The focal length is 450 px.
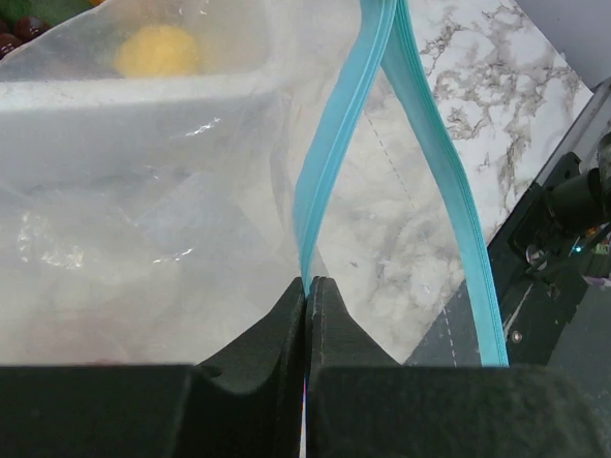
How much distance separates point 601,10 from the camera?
62.5 cm

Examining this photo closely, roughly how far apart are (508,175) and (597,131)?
22.0 cm

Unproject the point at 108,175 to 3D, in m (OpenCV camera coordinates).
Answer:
(-0.129, -0.035, 0.301)

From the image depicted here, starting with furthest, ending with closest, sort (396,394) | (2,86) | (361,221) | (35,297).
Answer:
(361,221) → (35,297) → (2,86) → (396,394)

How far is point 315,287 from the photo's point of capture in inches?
5.12

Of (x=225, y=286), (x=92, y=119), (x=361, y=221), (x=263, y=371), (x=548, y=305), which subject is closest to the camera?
(x=263, y=371)

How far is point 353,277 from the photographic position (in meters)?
0.395

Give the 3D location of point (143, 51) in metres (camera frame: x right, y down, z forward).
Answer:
(-0.115, -0.127, 0.326)

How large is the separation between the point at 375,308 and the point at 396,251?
0.061m

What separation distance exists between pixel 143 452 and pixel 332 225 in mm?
376

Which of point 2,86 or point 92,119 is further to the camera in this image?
point 92,119

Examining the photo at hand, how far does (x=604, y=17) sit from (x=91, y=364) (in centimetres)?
77.8

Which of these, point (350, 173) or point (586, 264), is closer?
point (350, 173)

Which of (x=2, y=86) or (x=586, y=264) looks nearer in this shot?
(x=2, y=86)

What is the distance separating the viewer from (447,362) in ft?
1.316

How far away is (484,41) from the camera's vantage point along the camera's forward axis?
58.5 cm

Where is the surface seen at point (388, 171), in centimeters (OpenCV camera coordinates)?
(8.4, -5.8, 44.9)

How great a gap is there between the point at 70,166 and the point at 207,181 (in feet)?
0.339

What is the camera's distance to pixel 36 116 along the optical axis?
20.8 cm

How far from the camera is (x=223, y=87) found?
239 millimetres

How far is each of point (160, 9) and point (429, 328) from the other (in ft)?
1.132

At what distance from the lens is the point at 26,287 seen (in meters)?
0.305

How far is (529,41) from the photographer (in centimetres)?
62.9
